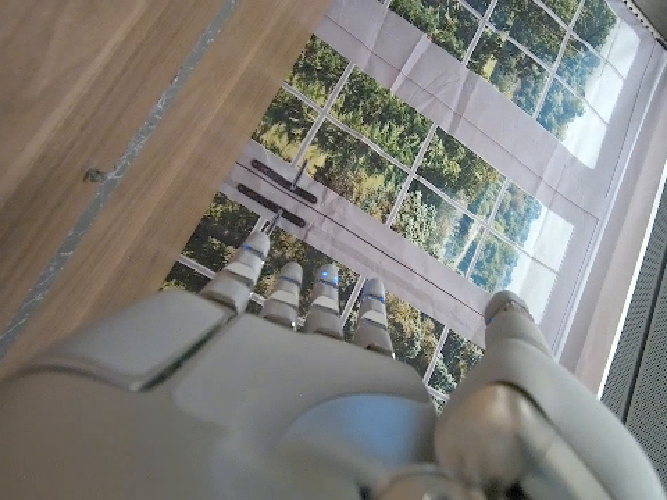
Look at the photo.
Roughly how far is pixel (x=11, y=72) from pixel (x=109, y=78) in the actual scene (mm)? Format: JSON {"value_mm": 58}
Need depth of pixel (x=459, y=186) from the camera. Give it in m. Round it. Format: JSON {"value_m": 0.61}
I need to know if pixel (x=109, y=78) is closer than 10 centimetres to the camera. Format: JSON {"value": false}
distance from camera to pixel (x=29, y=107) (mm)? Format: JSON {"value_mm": 185}
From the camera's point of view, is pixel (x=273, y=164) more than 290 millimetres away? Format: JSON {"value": true}
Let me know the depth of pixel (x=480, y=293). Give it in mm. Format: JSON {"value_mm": 601}
